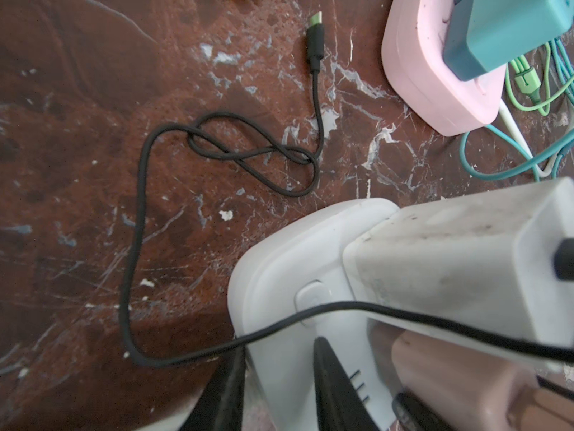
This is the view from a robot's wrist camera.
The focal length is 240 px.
Operator: Give me the depth of the spot at (446, 386). Round it. Reply in plain English.
Robot: The estimated depth of the spot at (446, 386) from the camera is 8 centimeters.
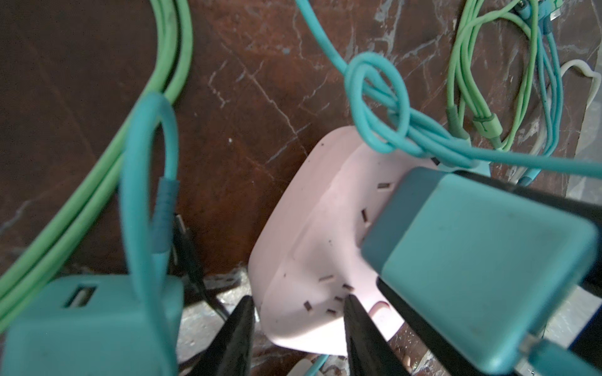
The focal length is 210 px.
Operator: Give me the depth of the spot at (474, 149). Round it. Reply in plain English.
Robot: The estimated depth of the spot at (474, 149) from the camera is 7 centimeters.
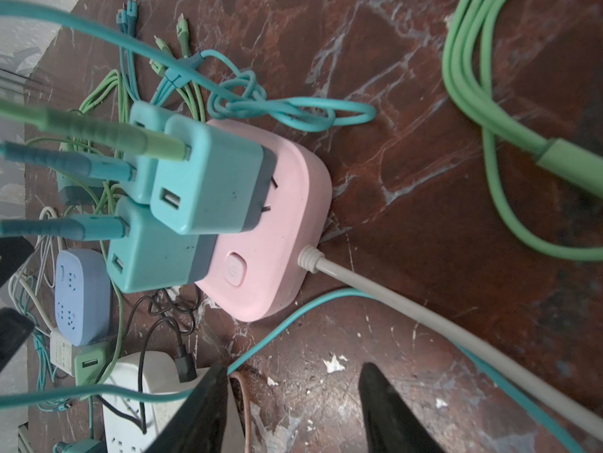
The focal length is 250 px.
Operator: Give me the depth of the spot at (205, 204). Round it. Reply in plain English.
Robot: The estimated depth of the spot at (205, 204) from the camera is 10 centimeters.
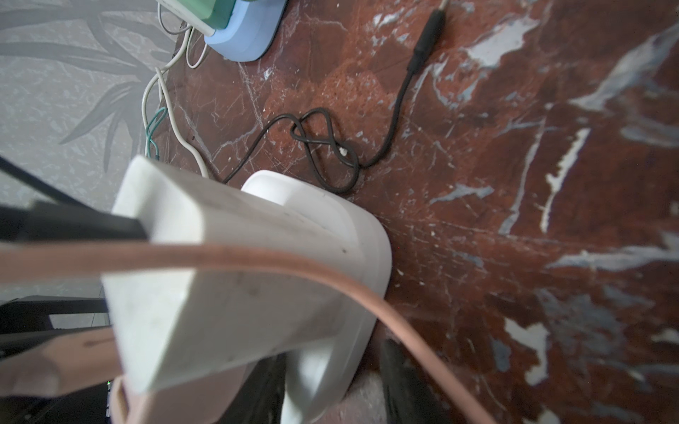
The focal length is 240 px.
Operator: Give me the depth of the spot at (442, 68). Round it. Reply in plain English.
Robot: The estimated depth of the spot at (442, 68) from the camera is 11 centimeters.
